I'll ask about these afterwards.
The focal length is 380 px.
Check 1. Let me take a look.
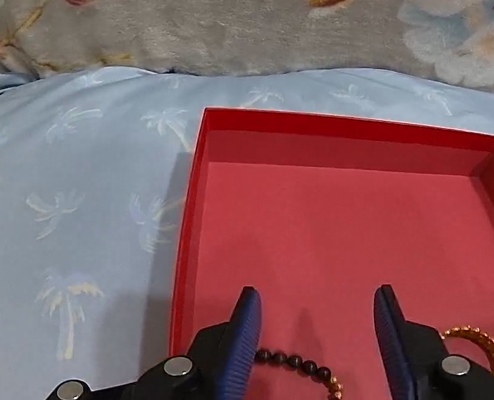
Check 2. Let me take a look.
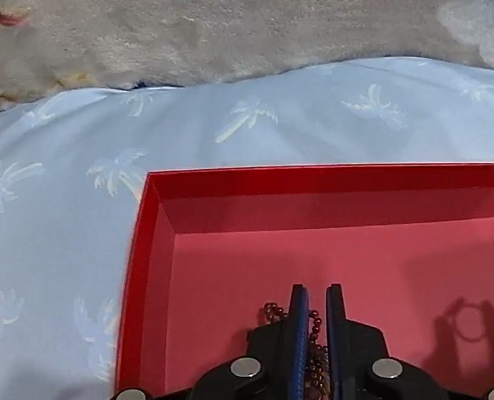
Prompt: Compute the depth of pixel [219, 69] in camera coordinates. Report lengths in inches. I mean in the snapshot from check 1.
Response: About 15.6 inches.

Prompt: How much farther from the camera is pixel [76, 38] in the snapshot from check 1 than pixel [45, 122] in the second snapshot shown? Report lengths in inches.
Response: 3.8 inches.

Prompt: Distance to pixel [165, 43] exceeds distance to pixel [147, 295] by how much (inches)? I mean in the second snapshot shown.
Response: About 4.8 inches.

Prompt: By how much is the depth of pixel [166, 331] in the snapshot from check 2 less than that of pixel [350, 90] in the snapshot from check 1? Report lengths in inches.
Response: 6.6 inches.

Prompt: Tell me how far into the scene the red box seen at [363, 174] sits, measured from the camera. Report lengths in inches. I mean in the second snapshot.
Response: About 6.3 inches.

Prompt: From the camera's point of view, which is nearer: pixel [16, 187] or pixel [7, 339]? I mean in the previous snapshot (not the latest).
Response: Pixel [7, 339].

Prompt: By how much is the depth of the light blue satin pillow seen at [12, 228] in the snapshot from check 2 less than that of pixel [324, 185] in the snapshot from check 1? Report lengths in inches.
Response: 2.6 inches.

